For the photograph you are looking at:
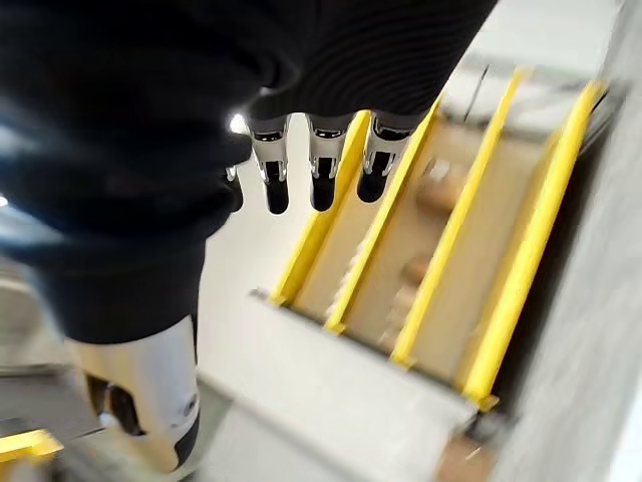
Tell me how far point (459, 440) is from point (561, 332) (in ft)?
1.728

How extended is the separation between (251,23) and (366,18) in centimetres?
2.8

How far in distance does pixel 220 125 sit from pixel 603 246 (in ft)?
4.545

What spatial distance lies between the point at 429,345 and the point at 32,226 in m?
1.631

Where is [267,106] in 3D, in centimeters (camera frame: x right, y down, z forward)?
(-1.1, -4.4, 9.2)

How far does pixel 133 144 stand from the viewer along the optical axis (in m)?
0.056

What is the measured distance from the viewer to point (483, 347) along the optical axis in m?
1.257

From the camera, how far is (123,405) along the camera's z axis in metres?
0.092

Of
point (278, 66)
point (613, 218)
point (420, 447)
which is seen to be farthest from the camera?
point (420, 447)

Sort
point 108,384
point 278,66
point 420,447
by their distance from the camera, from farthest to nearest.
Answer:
point 420,447, point 108,384, point 278,66

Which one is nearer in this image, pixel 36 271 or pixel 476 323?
pixel 36 271

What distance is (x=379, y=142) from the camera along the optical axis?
0.448ft

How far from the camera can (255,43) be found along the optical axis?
0.056 metres

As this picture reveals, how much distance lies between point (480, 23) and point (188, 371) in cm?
12.1

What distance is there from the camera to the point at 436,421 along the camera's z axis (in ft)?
4.581

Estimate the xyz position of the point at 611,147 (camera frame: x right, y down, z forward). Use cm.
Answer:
(122.9, -44.3, 126.4)

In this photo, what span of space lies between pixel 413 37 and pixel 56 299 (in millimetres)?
98

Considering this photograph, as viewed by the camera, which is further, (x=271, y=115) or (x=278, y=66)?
(x=271, y=115)

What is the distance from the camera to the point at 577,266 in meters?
1.141

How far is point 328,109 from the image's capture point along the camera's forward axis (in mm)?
92

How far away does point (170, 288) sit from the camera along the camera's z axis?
3.03 inches

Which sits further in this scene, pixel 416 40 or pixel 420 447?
pixel 420 447

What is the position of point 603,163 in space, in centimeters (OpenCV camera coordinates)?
(120.2, -38.0, 127.4)
